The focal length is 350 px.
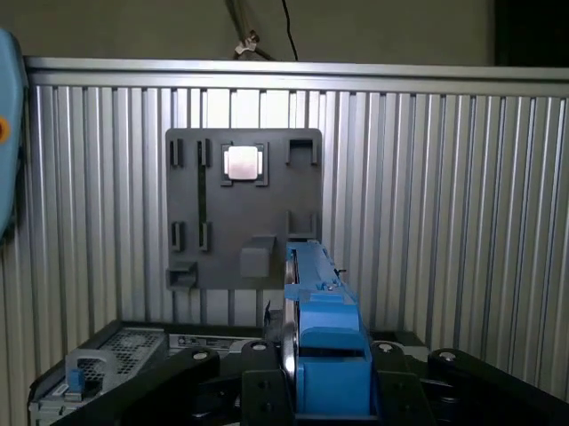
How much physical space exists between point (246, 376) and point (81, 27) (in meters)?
1.52

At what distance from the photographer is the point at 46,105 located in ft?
1.51

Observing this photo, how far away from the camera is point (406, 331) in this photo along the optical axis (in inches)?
19.07

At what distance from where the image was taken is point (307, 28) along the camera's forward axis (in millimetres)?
1214

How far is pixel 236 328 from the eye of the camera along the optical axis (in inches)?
18.56

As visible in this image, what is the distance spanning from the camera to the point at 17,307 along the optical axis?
48.6 centimetres

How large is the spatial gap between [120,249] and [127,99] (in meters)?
0.20

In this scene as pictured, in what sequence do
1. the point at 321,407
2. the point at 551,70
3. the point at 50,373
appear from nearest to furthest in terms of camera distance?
the point at 321,407 → the point at 50,373 → the point at 551,70

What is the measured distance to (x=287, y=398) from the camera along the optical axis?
0.08 m

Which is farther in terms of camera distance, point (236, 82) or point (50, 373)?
point (236, 82)

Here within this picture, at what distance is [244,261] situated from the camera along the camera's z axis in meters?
0.33

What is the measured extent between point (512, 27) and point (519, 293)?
107.8cm

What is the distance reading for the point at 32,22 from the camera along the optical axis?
122.8 cm

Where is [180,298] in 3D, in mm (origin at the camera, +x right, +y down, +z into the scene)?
(-148, 117, 483)

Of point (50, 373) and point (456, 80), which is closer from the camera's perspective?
point (50, 373)

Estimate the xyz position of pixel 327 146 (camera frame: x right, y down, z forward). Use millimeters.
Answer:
(55, -91, 466)

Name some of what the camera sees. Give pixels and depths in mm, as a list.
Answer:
- fixture plate [244, 231]: 468 mm
- disk [320, 302]: 106 mm
- chip [243, 162]: 446 mm

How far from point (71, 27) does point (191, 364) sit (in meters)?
1.52
